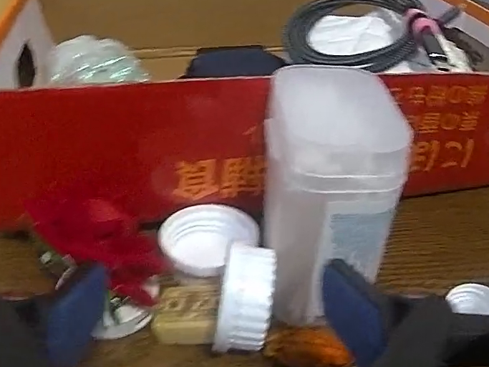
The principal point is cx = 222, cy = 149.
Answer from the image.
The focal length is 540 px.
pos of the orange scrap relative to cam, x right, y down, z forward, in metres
0.033, 0.076, 0.175
